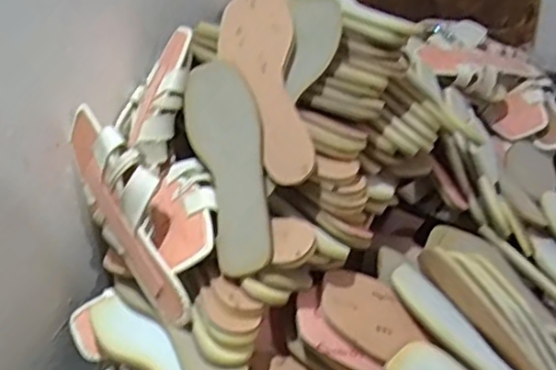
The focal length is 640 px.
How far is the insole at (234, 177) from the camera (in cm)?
65.1
